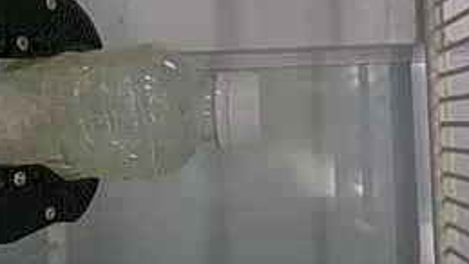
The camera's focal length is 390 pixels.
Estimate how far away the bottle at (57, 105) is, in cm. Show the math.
True size ≈ 4.5 cm
Opposite edges: (57, 56), (57, 172)
Apparent size = 172 - 56 = 116 px
Distance from the camera = focal length × true size / apparent size = 390 × 4.5 / 116 = 15.1 cm
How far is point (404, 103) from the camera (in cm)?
30.4
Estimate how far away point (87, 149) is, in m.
0.15
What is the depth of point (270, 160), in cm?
31.3
